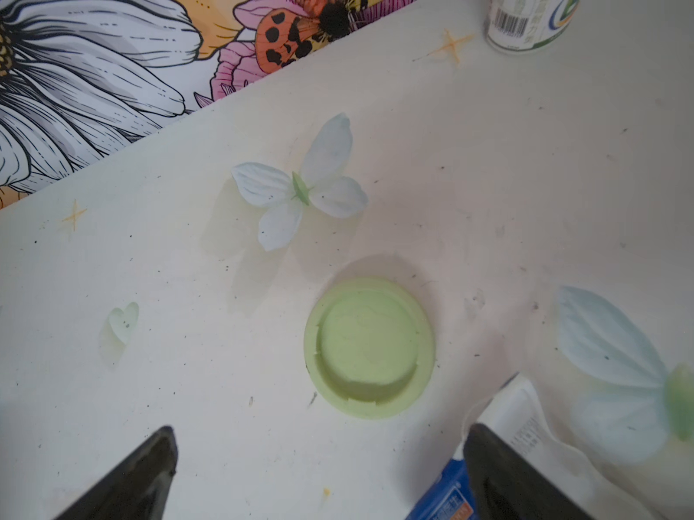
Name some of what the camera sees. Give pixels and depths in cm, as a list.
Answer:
- light green lid (369,347): 18.7 cm
- blue packet (443,495): 14.1 cm

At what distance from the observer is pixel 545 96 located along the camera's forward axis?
19.9cm

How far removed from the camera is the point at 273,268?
0.707 feet

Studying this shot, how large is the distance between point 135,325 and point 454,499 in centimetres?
25.6

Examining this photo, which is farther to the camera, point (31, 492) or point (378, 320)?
point (31, 492)

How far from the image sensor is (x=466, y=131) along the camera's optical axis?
20.6 centimetres

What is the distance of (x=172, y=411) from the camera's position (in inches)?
8.15

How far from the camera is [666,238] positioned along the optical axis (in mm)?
168

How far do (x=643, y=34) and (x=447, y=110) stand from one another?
0.358 ft

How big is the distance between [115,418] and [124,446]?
2.3 centimetres

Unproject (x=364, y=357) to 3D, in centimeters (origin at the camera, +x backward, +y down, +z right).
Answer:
(-18.6, 5.9, 1.0)

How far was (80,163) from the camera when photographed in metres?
0.307

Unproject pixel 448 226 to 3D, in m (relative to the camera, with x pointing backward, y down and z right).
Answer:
(-0.194, -0.019, 0.063)

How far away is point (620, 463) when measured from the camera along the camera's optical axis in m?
0.150

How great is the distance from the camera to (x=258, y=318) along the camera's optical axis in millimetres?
209

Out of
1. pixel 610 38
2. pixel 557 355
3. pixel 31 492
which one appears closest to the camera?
pixel 557 355

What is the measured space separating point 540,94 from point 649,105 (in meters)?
0.053

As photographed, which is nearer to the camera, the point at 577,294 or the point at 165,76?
the point at 577,294
